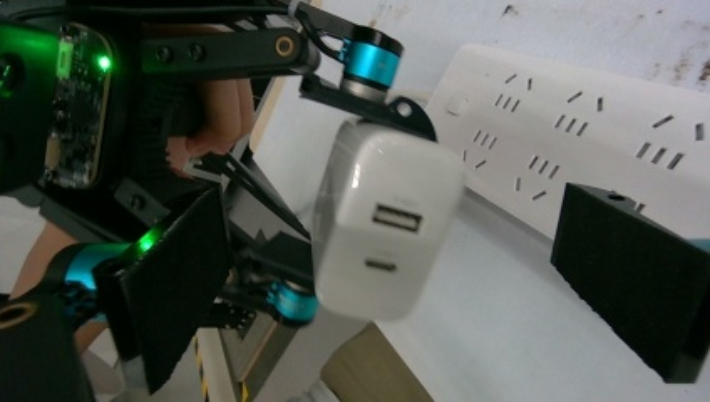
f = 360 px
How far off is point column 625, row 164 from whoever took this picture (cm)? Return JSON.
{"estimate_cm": 16.8}
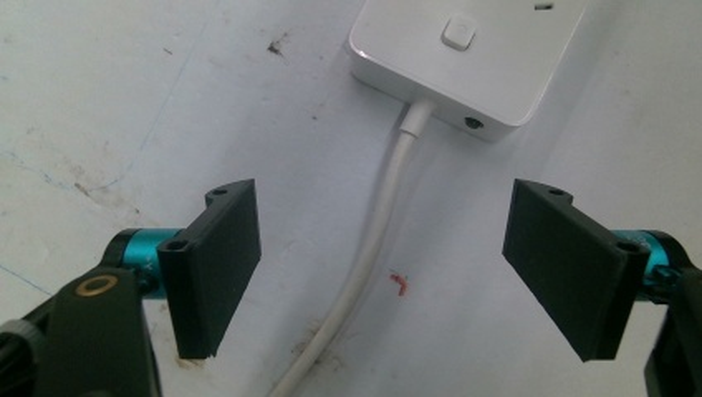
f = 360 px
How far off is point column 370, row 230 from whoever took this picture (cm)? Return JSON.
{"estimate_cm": 17.3}
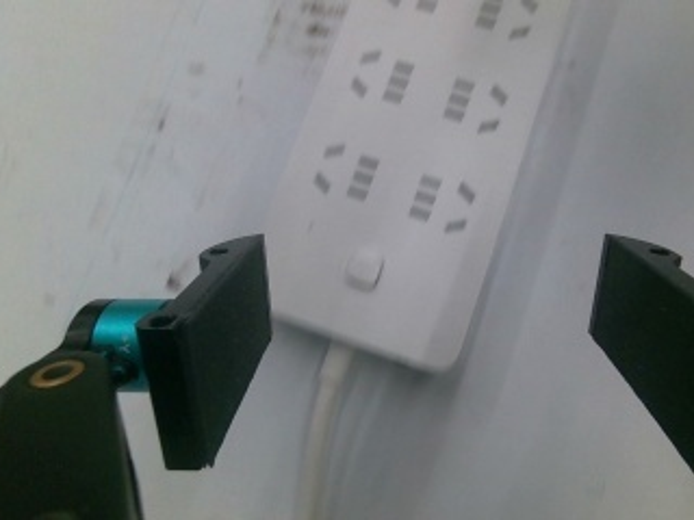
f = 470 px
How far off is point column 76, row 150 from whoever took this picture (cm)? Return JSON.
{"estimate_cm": 23.1}
